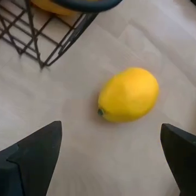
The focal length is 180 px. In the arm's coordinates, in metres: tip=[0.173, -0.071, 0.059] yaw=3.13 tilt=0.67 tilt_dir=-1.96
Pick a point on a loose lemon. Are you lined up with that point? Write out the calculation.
Loose lemon: pixel (128, 95)
Going straight down, the gripper lands at: (86, 136)
Offset right in the image ≈ 0.028 m
Offset up in the image ≈ 0.033 m
Image right, in the arm's axes = (cos(yaw), sin(yaw)) = (cos(3.13), sin(3.13)) = (-1.000, 0.012)
Image up, in the arm's axes = (-sin(yaw), cos(yaw)) = (-0.012, -1.000)
Move = offset right * image right + offset up * image up = 0.028 * (-1.000, 0.012) + 0.033 * (-0.012, -1.000) = (-0.028, -0.033) m
Target = tip + move = (0.173, -0.071) + (-0.028, -0.033) = (0.145, -0.104) m
Length of the move = sqrt((-0.028)^2 + (-0.033)^2) = 0.043 m
Lined up (within 0.02 m)? 0.043 >= 0.02, so no
